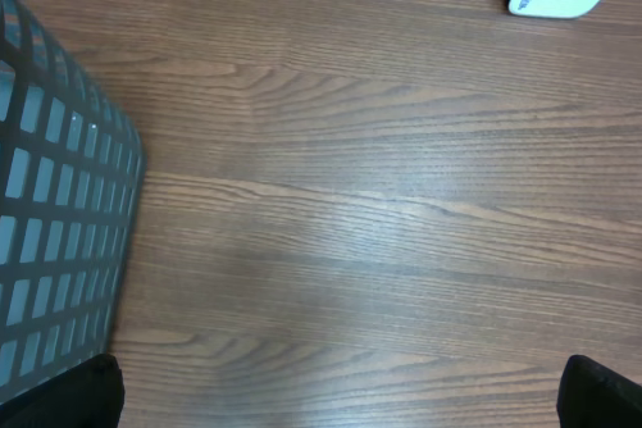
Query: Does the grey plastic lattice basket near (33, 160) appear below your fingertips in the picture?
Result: no
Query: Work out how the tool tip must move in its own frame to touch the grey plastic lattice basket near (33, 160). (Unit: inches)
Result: left: 6.6 inches / up: 0.3 inches / forward: 6.0 inches
